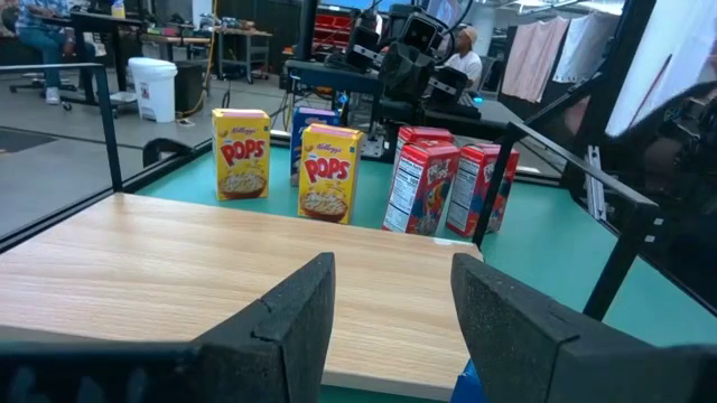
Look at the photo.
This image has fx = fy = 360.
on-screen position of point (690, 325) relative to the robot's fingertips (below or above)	below
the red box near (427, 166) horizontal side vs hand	right
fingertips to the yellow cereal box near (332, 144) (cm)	36.2
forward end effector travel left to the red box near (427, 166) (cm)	31.7
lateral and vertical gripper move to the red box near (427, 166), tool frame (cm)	6.5 to the right / 4.6 down
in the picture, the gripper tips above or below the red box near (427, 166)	below
